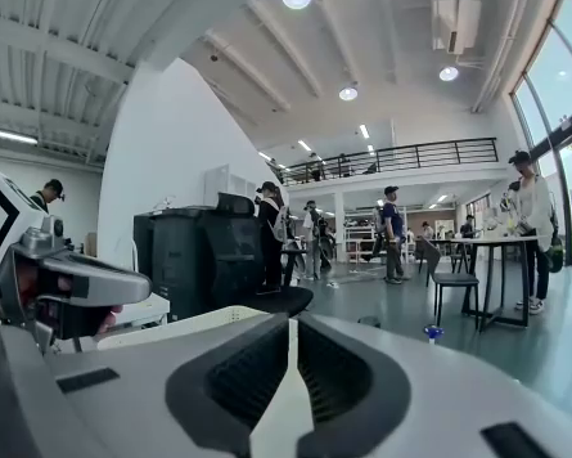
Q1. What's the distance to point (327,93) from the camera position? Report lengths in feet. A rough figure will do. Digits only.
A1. 20

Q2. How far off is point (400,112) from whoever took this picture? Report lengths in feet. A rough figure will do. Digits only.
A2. 16

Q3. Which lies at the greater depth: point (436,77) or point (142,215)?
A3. point (436,77)

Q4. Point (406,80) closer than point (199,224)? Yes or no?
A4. no

